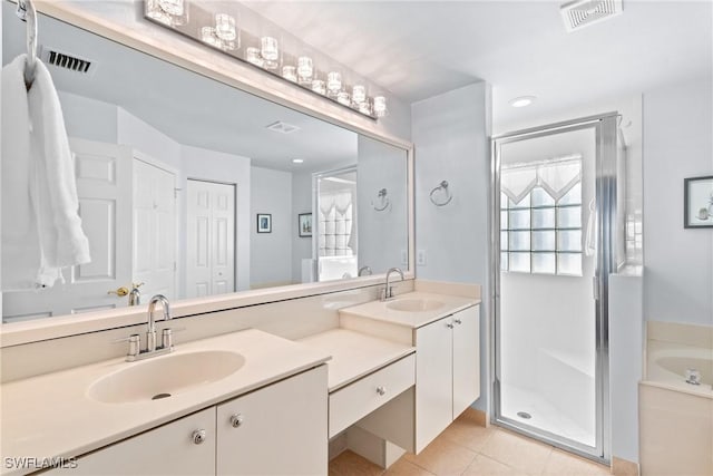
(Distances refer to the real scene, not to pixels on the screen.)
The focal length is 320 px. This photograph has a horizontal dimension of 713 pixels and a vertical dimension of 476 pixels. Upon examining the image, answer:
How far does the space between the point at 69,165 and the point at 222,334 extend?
0.82 m

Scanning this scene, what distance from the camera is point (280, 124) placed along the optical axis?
1.68m

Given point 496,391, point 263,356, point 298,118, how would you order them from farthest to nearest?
point 496,391
point 298,118
point 263,356

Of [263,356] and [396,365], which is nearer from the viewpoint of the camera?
[263,356]

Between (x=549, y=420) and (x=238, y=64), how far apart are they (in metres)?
2.89

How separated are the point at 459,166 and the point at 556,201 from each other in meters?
0.86

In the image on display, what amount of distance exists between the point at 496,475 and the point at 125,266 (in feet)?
6.84

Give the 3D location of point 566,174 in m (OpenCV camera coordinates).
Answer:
(1.59, -0.48, 2.39)

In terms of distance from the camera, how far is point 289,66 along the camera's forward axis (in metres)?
1.64

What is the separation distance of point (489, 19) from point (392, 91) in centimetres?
88

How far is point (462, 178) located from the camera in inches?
89.7

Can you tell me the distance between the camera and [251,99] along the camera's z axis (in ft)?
5.02

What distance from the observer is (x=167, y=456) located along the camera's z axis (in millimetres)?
723

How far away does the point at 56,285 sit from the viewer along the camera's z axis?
3.39ft

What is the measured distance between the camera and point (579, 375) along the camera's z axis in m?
2.24

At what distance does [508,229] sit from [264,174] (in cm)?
191

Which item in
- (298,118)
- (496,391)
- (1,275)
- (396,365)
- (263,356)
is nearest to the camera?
(1,275)

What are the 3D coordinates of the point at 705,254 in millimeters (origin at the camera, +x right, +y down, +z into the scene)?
(2420, 116, 2184)

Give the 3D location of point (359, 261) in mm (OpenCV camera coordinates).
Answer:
(19, 164, 2203)

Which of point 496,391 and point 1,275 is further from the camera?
point 496,391

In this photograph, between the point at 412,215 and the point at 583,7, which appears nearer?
the point at 583,7

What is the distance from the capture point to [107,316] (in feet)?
3.49

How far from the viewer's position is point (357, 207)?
2.24 metres
